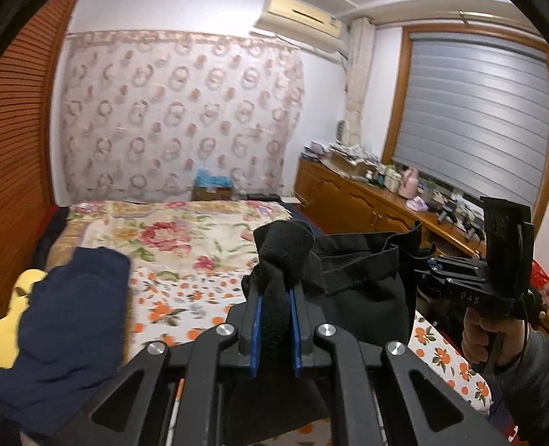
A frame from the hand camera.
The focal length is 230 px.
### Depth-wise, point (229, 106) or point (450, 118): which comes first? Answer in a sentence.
The closer one is point (450, 118).

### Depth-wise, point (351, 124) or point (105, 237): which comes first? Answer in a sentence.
The closer one is point (105, 237).

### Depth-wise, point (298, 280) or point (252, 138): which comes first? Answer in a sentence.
The closer one is point (298, 280).

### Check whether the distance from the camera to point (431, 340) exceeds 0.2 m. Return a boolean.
true

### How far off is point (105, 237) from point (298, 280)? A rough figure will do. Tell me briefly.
Best guess: 1.1 m.

